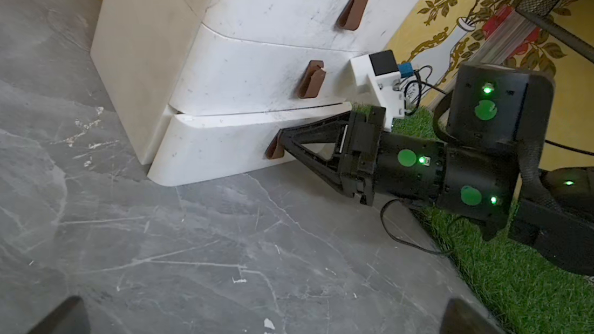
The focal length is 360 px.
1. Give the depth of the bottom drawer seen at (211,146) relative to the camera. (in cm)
34 centimeters
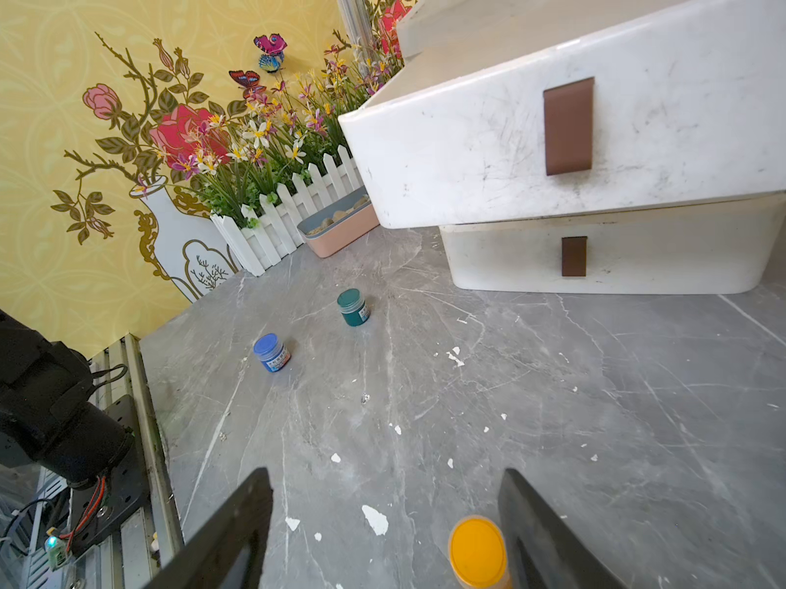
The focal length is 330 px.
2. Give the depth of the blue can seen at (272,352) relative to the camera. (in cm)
38 centimeters
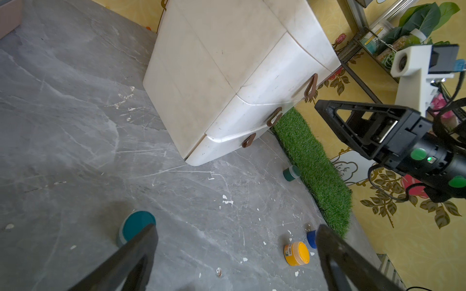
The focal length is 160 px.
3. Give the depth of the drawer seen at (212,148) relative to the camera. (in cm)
25 centimeters
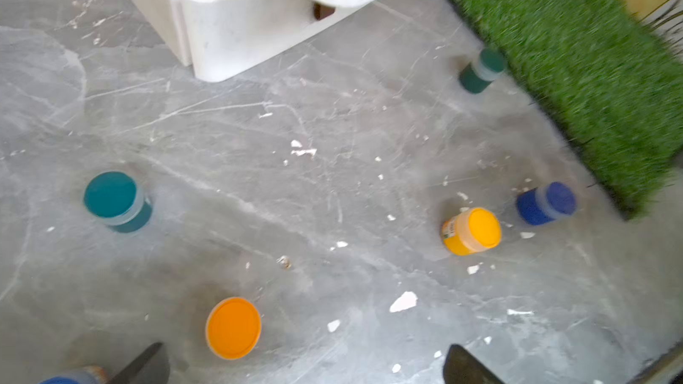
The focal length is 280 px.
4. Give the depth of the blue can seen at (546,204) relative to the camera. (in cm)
26 centimeters
